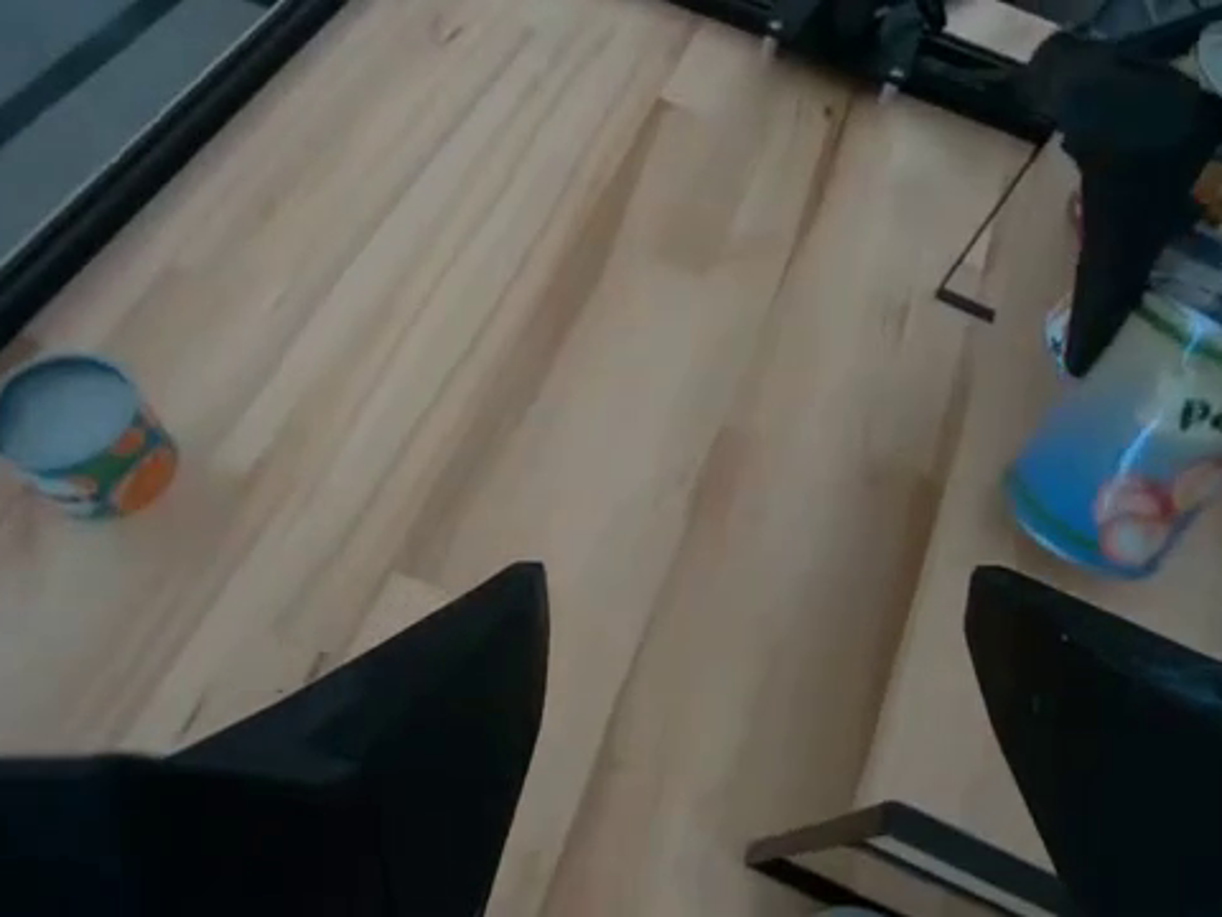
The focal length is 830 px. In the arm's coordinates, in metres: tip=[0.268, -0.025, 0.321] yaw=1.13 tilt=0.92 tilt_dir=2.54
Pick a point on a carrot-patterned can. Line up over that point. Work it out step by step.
Carrot-patterned can: pixel (70, 424)
Where the gripper would land: (573, 871)
Error right in the image ≈ -0.257 m
Error up in the image ≈ 0.181 m
Image right, in the arm's axes = (cos(yaw), sin(yaw)) = (cos(1.13), sin(1.13)) = (0.427, 0.904)
Image up, in the arm's axes = (-sin(yaw), cos(yaw)) = (-0.904, 0.427)
Move = error right × image right + error up × image up = -0.257 × (0.427, 0.904) + 0.181 × (-0.904, 0.427) = (-0.273, -0.155) m
New position = tip + move = (0.268, -0.025) + (-0.273, -0.155) = (-0.005, -0.180) m
Length of the move = √((-0.273)² + (-0.155)²) = 0.314 m
Lined up already (within 0.02 m)? 0.314 ≥ 0.02, so no
